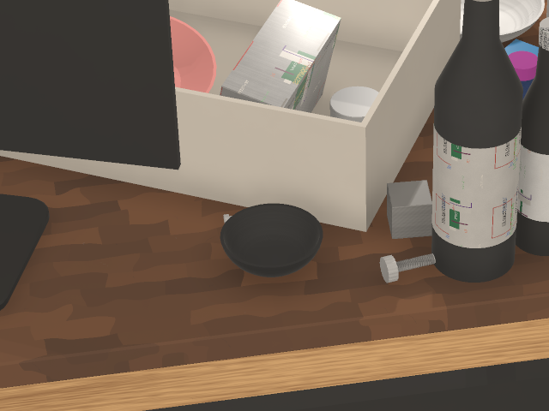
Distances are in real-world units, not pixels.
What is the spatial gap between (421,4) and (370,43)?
8.1cm

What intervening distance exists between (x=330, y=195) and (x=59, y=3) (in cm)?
34.5

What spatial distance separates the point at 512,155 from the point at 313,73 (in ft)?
0.924

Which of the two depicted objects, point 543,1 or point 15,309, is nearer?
point 15,309

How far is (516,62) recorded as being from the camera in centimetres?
189.7

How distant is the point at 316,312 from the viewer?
1.835 metres

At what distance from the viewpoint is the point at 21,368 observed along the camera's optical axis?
1801mm

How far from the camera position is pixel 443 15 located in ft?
6.701

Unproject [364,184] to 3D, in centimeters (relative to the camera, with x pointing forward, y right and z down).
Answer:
(189.0, 8.3, -1.9)

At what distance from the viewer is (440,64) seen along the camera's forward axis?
2.069 m

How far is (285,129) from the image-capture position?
1.885 metres

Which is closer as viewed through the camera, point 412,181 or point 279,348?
point 279,348

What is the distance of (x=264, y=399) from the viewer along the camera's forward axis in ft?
4.943

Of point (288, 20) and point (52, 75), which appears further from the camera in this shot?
point (288, 20)

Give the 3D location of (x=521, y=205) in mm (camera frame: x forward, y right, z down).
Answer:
(1866, 224, 0)

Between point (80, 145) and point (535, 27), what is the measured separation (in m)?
0.607

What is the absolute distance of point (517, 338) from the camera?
2.878m

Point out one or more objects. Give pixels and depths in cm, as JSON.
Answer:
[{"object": "bowl", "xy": [271, 239], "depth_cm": 191.2}, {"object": "cube", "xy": [409, 209], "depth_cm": 189.3}]
